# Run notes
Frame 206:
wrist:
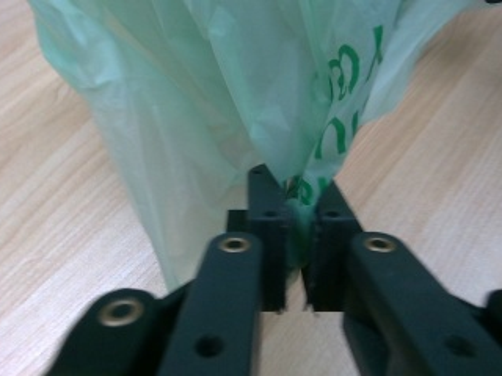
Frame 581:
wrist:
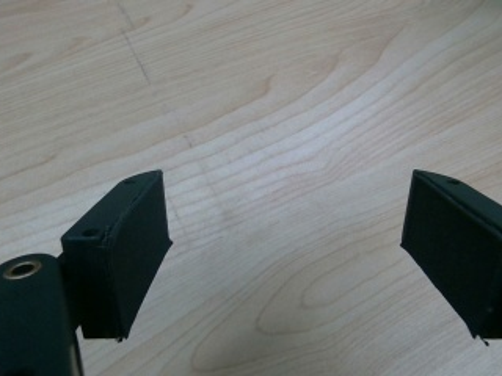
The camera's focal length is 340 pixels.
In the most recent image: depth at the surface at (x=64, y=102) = 20.6 centimeters
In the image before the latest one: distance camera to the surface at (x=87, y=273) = 15.5 centimeters
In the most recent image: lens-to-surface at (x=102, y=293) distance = 7.3 centimeters
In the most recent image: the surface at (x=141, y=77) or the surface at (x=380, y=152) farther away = The surface at (x=141, y=77)
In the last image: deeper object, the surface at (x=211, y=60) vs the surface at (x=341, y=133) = The surface at (x=211, y=60)
